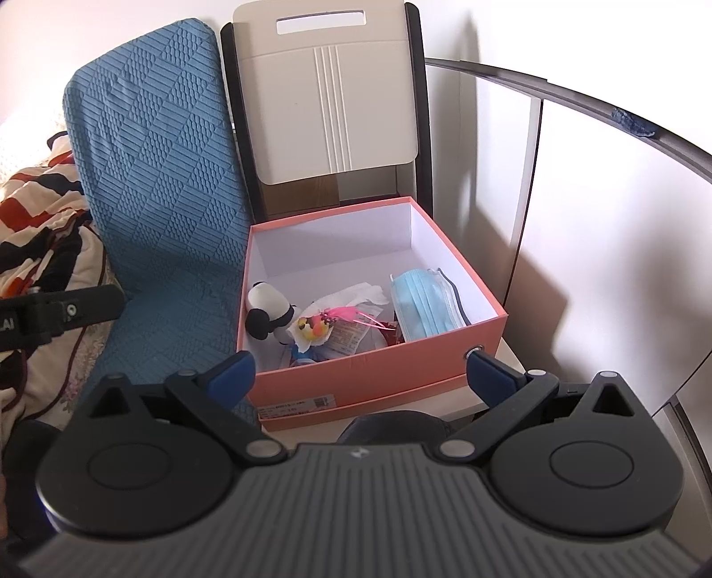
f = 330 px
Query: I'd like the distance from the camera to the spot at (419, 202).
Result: Roughly 63.2cm.
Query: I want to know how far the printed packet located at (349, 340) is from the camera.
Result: The printed packet located at (349, 340) sits about 41.4cm away.
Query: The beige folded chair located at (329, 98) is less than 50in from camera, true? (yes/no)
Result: yes
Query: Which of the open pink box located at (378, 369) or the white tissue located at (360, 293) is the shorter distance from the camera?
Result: I'd say the open pink box.
